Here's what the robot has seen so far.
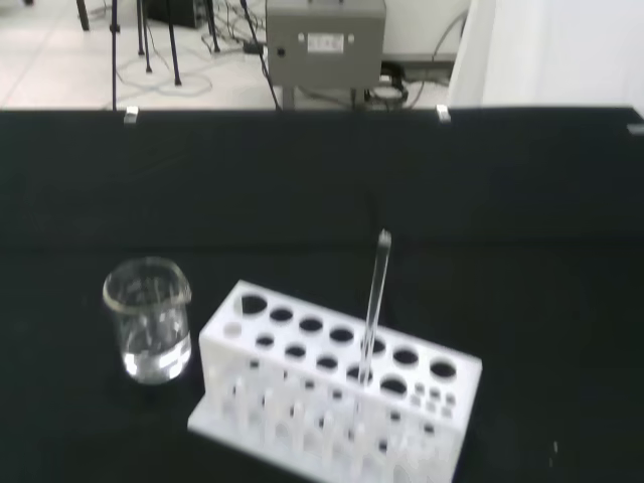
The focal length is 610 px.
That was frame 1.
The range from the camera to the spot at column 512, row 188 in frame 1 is 0.86m.
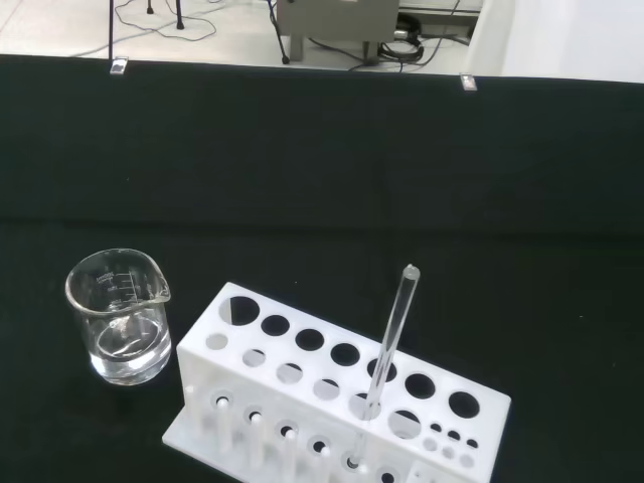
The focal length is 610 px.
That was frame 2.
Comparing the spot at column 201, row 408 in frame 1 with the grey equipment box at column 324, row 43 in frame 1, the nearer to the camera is the spot at column 201, row 408 in frame 1.
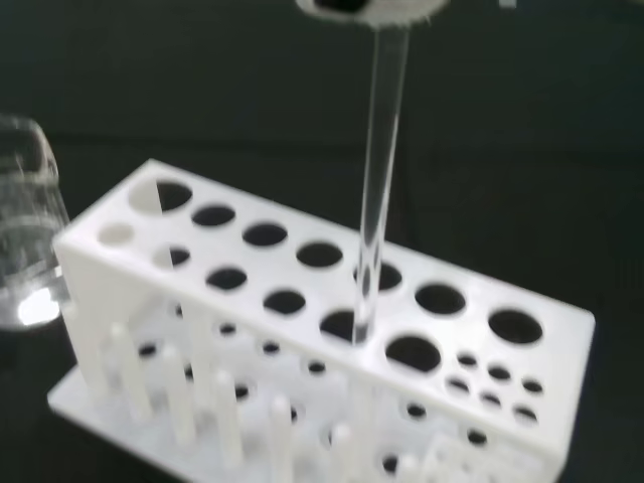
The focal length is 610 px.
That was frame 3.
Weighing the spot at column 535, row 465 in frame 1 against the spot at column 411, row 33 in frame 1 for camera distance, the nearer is the spot at column 535, row 465 in frame 1.
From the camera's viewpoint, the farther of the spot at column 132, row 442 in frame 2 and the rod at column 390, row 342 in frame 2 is the spot at column 132, row 442 in frame 2.
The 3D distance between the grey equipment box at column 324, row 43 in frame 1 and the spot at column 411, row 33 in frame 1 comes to 0.48m.
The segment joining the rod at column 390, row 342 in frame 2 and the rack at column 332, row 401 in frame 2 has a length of 0.10m.
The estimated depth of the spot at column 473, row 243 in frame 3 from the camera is 0.42m.
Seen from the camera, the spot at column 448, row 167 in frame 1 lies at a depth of 0.89m.
